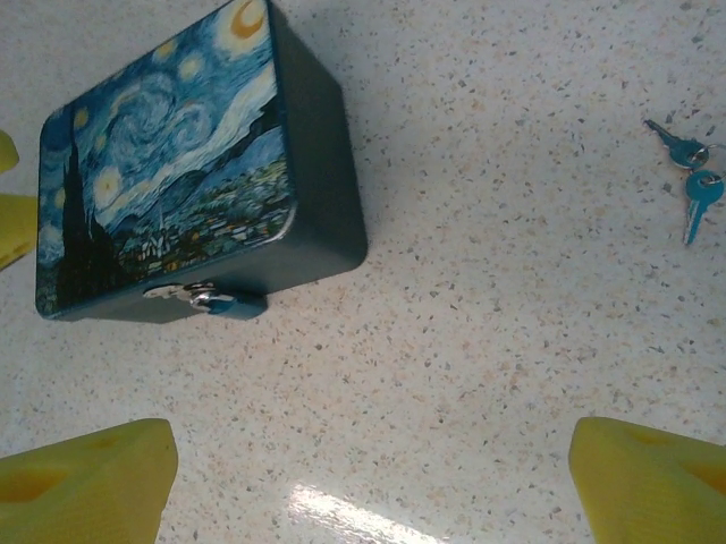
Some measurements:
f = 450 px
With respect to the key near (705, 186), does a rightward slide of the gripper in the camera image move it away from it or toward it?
toward it
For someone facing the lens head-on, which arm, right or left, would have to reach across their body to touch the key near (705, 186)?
right
